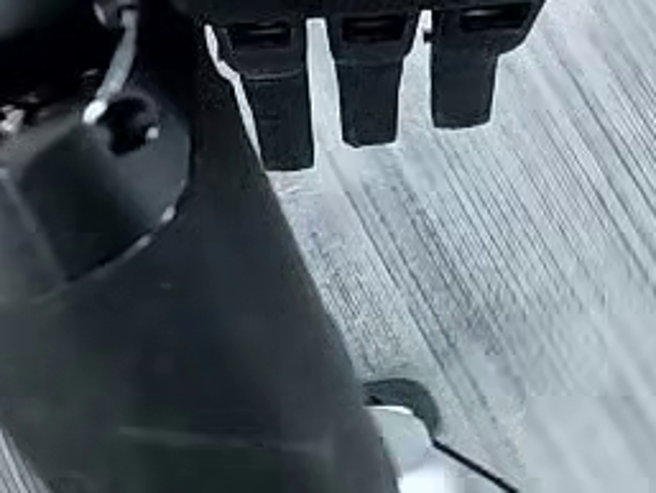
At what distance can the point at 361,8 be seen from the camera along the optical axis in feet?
0.224

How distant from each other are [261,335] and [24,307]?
2.4 cm

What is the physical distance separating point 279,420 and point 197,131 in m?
0.035

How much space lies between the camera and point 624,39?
566 mm

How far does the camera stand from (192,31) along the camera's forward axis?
0.065m

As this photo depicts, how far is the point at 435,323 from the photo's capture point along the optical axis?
1.838 feet

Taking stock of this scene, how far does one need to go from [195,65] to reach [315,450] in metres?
0.049

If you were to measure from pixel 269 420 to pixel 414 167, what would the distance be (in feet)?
1.631

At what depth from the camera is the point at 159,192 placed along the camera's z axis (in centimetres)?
6.6

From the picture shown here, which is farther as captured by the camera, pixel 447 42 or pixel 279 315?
pixel 447 42

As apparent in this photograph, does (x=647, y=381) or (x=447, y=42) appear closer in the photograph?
(x=447, y=42)

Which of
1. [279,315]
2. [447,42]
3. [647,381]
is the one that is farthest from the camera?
[647,381]

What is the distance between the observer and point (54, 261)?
6.4cm

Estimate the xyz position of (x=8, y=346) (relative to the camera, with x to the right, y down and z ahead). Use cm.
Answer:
(-2.9, 0.9, 6.9)

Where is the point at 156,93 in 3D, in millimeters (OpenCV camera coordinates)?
(-14, -13, 62)

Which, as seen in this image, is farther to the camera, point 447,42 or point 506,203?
point 506,203

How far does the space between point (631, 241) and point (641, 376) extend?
0.305 feet

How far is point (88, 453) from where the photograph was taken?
79 mm

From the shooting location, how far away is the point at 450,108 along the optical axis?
0.481 ft

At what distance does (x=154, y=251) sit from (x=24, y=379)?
0.060ft

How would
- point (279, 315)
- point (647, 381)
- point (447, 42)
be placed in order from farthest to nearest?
point (647, 381), point (447, 42), point (279, 315)

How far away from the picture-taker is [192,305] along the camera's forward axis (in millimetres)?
73

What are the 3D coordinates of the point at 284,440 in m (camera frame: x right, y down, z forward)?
(-0.005, 0.022, 0.088)
